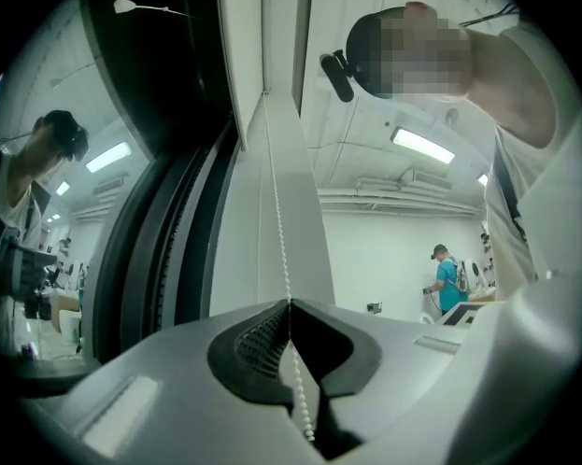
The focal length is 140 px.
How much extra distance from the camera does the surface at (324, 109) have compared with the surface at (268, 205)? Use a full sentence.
Along the viewing axis, the surface at (324, 109) lies beyond the surface at (268, 205) by 84.4 cm.
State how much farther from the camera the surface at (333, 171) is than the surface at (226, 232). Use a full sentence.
The front-to-back separation from the surface at (226, 232) back to the surface at (333, 171) is 166.1 cm.
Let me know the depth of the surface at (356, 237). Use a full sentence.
In this image, the depth of the surface at (356, 237) is roughly 211.9 cm.
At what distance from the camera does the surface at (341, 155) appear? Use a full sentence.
Seen from the camera, the surface at (341, 155) lies at a depth of 168.8 cm.
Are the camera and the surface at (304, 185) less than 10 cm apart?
No
